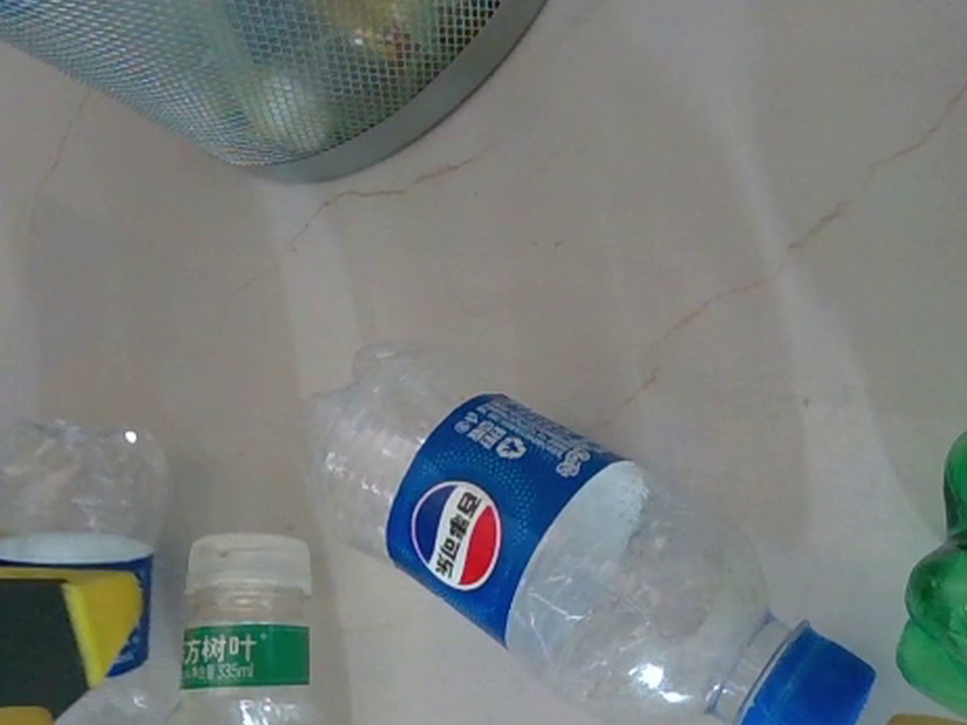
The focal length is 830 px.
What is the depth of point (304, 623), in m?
0.27
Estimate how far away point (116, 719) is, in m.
0.32
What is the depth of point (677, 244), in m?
0.24
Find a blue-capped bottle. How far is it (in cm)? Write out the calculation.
Location: (624, 596)
Edges: (517, 654), (647, 472)
Apparent size = √((647 − 517)² + (654 − 472)²) = 224 px
Actual size ≈ 5.4 cm
Distance from the camera = focal length × actual size ÷ apparent size = 830 × 5.4 ÷ 224 = 20.0 cm
